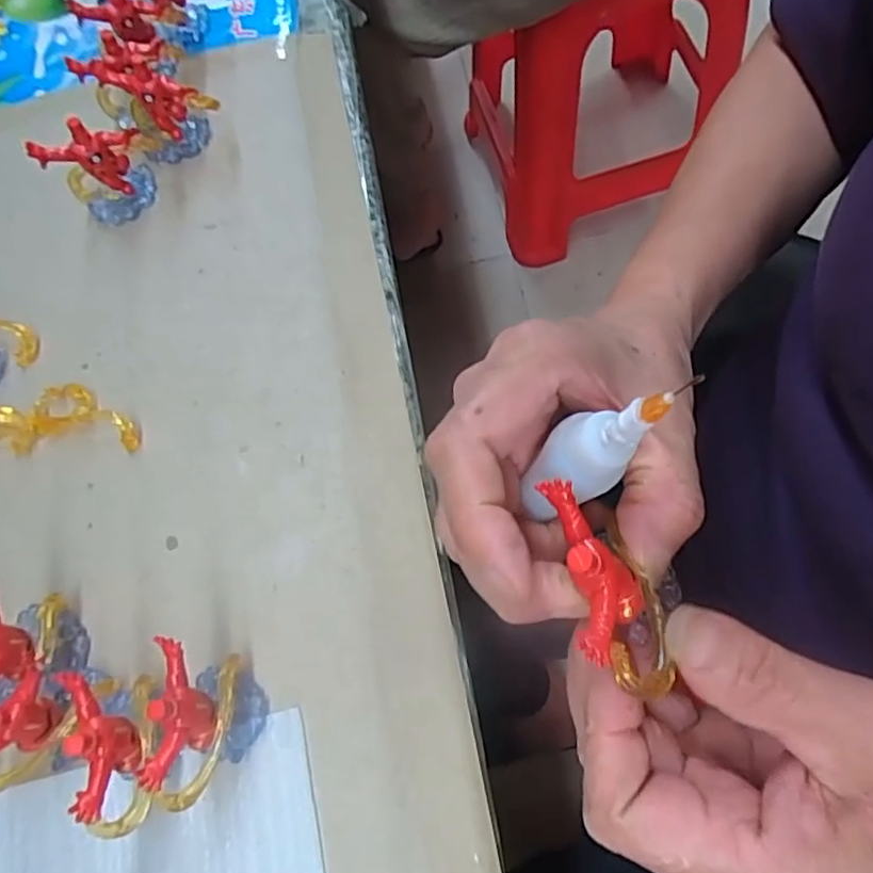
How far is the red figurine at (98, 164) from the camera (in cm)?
34.1
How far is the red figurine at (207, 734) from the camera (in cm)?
24.4
